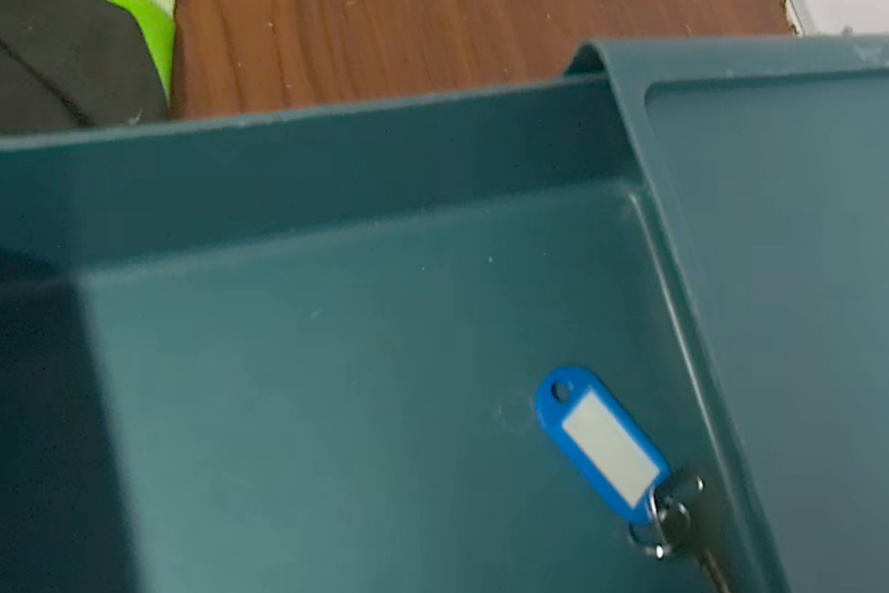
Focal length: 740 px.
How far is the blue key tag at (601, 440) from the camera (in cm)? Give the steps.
Real size ≈ 4.3 cm
Endpoints: (547, 376), (652, 499)
Size in the image = √((652 - 547)² + (499 - 376)²) = 162 px
Distance = focal length × real size / size in the image = 740 × 4.3 / 162 = 19.6 cm
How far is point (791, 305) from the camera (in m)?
0.184
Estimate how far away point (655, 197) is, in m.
0.171
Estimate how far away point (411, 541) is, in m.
0.185
